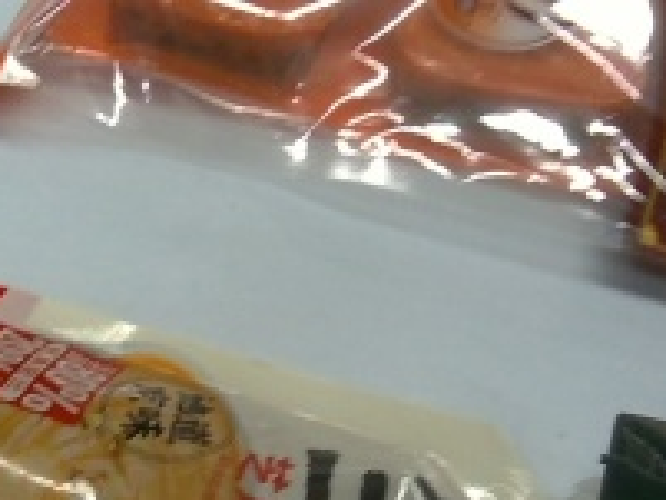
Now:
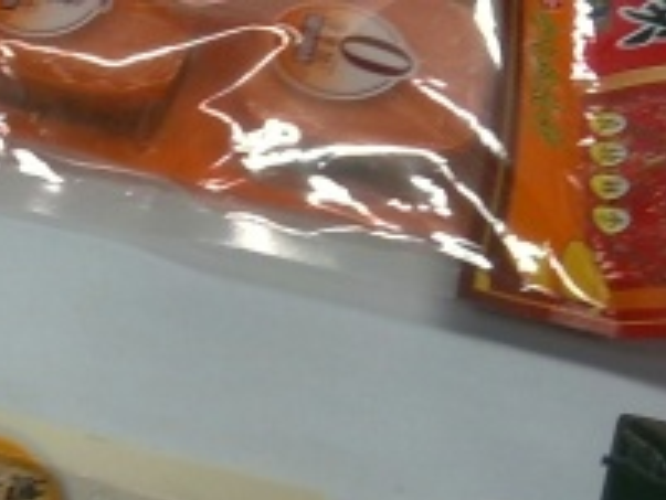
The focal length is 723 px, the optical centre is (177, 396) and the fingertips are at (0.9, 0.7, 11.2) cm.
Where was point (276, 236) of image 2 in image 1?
[429, 184]
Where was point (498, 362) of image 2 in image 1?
[662, 319]
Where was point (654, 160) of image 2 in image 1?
out of view
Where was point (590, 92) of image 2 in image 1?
out of view
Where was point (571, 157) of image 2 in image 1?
out of view
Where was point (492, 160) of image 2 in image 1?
[657, 118]
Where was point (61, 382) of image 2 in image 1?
[213, 312]
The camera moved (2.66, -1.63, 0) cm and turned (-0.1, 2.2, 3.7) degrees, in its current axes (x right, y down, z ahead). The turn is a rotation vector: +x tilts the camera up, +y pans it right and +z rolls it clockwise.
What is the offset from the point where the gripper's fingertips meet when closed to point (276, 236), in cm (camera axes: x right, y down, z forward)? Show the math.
In image 1: (429, 184)
Lens distortion: small
Without the rotation = (429, 184) rotated by (0.1, -2.2, -3.7) degrees = (384, 170)
Parallax in x = 384 - 276 = 108 px
Pixels from centre = 384 - 177 = 207 px
Depth = (focal length · move right - pixels from centre · move ahead) / parallax = (723 · 2.66 - 207 · 0) / 108 = (1923.18 - 0) / 108 = 1923.18 / 108 = 17.8 cm
Right of the camera = (x - centre x) · depth / focal length = (276 - 177) · 17.8 / 723 = 2.4 cm
Down from the camera = (y - centre y) · depth / focal length = (236 - 396) · 17.8 / 723 = -3.9 cm
From the fingertips = (right, down, depth) - fingertips = (2.4, -3.9, 17.8) - (0.9, 0.7, 11.2) = (1.5, -4.6, 6.6) cm
Between the fingers? no
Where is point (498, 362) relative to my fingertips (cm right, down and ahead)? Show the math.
In image 1: (662, 319)
Lens distortion: small
Without the rotation = (662, 319) rotated by (0.1, -2.2, -3.7) degrees = (617, 290)
Parallax in x = 617 - 498 = 119 px
Pixels from centre = 617 - 177 = 440 px
Depth = (focal length · move right - pixels from centre · move ahead) / parallax = (723 · 2.66 - 440 · 0) / 119 = (1923.18 - 0) / 119 = 1923.18 / 119 = 16.2 cm
Right of the camera = (x - centre x) · depth / focal length = (498 - 177) · 16.2 / 723 = 7.2 cm
Down from the camera = (y - centre y) · depth / focal length = (362 - 396) · 16.2 / 723 = -0.8 cm
From the fingertips = (right, down, depth) - fingertips = (7.2, -0.8, 16.2) - (0.9, 0.7, 11.2) = (6.3, -1.5, 5.0) cm
Between the fingers? no
